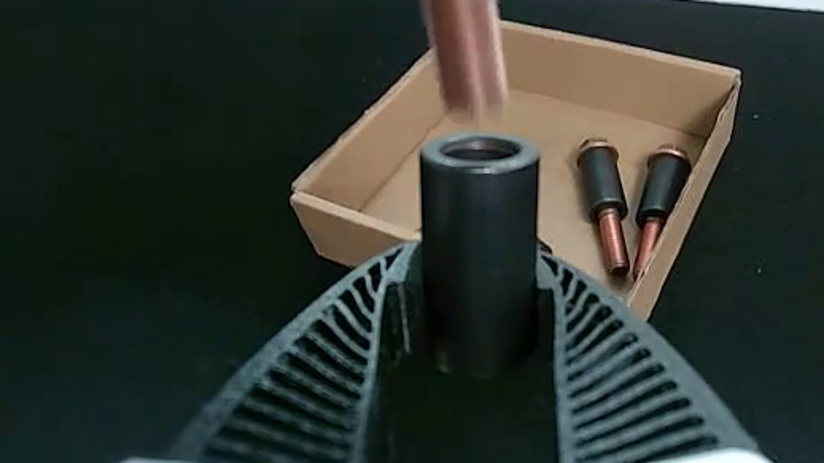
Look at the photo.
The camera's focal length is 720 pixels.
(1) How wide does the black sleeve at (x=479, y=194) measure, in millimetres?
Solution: Approximately 19 millimetres.
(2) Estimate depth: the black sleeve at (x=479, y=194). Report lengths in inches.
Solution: Maybe 4.4 inches.
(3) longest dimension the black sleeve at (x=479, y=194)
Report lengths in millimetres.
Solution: Approximately 42 millimetres.
